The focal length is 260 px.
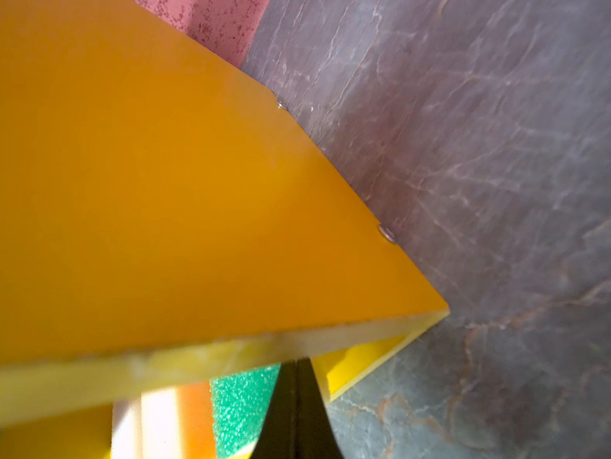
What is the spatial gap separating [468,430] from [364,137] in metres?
0.12

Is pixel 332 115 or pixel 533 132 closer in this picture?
pixel 533 132

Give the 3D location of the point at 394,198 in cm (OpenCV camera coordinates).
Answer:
(4.1, -1.4, 12.5)

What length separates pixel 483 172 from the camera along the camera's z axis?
101 mm

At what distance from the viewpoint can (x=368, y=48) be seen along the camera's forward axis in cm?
14.9

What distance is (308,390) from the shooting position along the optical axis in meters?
0.08

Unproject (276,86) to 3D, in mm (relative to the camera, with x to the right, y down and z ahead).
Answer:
(-24, -111, 212)

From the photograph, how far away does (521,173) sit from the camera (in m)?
0.09

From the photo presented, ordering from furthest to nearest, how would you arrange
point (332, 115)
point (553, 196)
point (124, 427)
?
point (124, 427) → point (332, 115) → point (553, 196)

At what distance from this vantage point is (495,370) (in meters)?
0.09

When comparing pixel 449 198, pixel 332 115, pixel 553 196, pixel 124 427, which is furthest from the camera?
pixel 124 427

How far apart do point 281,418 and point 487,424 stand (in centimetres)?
7.2

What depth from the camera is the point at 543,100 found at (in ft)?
0.30

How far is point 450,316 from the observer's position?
0.10m

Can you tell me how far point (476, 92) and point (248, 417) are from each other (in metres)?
0.16

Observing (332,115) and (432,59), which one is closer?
(432,59)

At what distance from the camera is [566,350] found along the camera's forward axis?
3.20 inches

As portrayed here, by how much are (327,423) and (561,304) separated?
0.253 ft

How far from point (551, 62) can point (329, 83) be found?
0.11 meters

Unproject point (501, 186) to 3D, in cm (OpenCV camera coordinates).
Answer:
(7.0, -1.5, 9.7)

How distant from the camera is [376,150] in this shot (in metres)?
0.14

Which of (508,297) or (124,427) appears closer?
(508,297)

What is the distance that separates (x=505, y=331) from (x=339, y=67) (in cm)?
15.3
